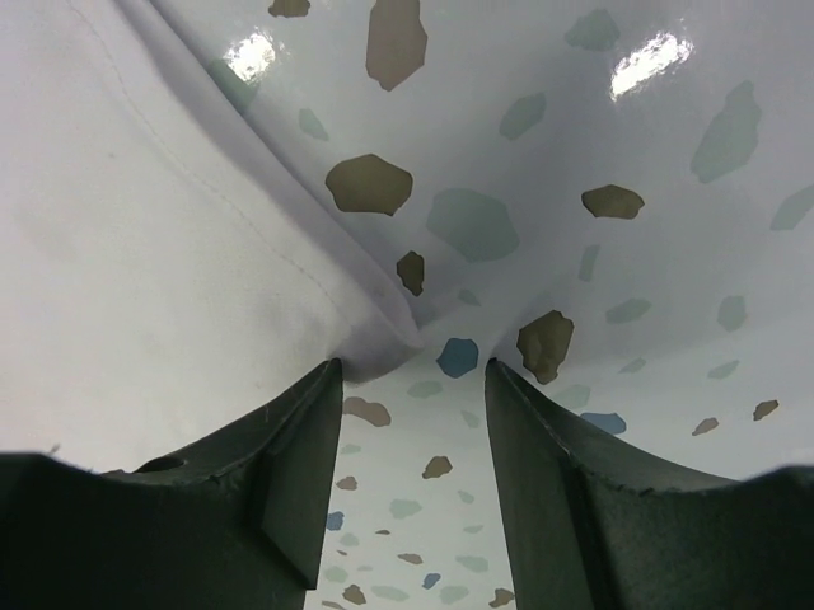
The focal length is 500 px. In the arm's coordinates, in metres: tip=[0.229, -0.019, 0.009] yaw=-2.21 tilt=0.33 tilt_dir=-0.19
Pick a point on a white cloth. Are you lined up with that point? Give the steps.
White cloth: at (179, 280)
Going straight down, the gripper lands at: (414, 363)
Error right in the image ~ -0.069 m
Error up in the image ~ 0.024 m
Image right, in the arm's axes = (cos(yaw), sin(yaw)) = (cos(-2.21), sin(-2.21)) = (-0.597, -0.803)
Image up, in the arm's axes = (-sin(yaw), cos(yaw)) = (0.803, -0.597)
Move = error right * image right + error up * image up = -0.069 * (-0.597, -0.803) + 0.024 * (0.803, -0.597) = (0.060, 0.041) m
New position = tip + move = (0.229, -0.019) + (0.060, 0.041) = (0.289, 0.022) m
Distance to move = sqrt(0.060**2 + 0.041**2) = 0.073 m
Lined up (within 0.02 m)? 0.073 >= 0.02, so no
